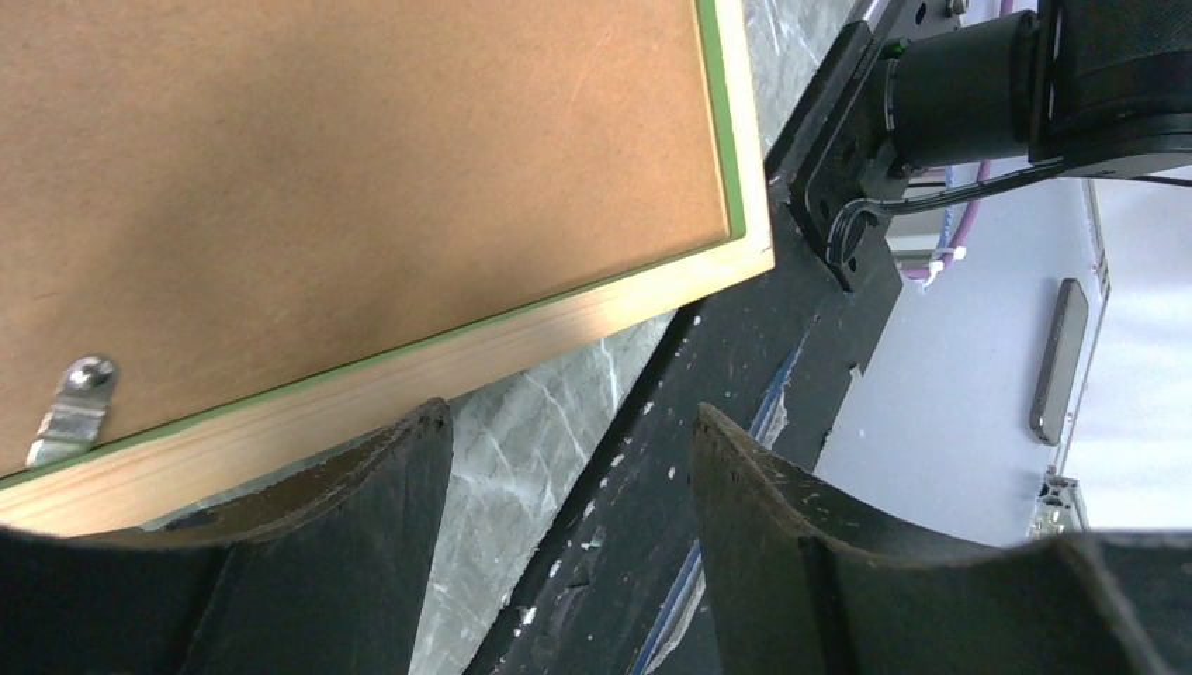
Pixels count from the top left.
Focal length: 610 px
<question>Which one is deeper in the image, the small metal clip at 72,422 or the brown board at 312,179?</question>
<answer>the brown board</answer>
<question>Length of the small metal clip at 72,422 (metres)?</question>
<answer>about 0.019 metres</answer>
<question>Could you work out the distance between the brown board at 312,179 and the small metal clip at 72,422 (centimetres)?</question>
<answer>about 6.0 centimetres</answer>
